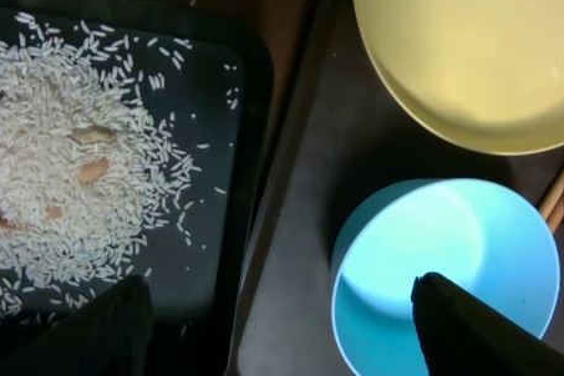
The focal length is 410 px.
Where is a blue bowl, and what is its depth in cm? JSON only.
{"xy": [460, 228], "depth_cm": 24.5}
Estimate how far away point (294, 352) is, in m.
0.245
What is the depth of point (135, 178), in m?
0.212
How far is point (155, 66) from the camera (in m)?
0.206
